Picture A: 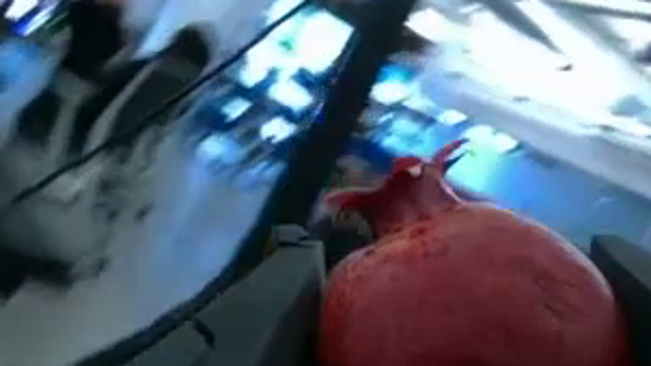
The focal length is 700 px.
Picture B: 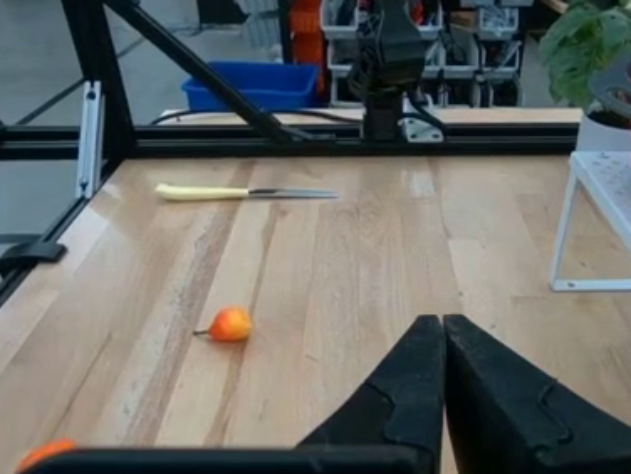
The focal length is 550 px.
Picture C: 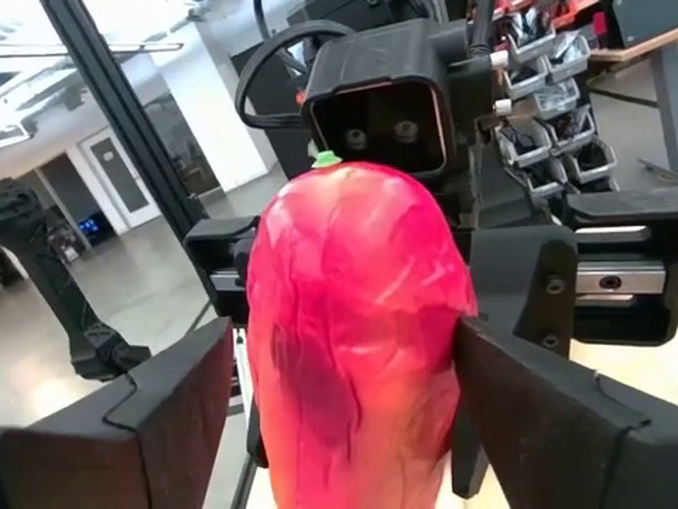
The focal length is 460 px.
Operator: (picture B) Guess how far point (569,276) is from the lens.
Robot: 0.50 m
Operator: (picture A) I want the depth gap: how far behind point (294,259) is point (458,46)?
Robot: 3.94 m
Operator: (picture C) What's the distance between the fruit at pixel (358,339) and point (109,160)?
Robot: 5.48 m
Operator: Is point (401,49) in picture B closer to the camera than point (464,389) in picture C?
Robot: Nope
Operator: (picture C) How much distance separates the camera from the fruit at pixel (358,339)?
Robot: 0.10 m
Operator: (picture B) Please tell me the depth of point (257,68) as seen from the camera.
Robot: 2.37 m
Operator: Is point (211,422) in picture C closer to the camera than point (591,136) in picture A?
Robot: Yep
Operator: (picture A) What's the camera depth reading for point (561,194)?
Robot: 4.05 m
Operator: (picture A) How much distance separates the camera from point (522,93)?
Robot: 4.04 m
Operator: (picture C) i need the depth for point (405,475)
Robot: 0.10 m
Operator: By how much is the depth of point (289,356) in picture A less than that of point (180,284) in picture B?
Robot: 0.46 m
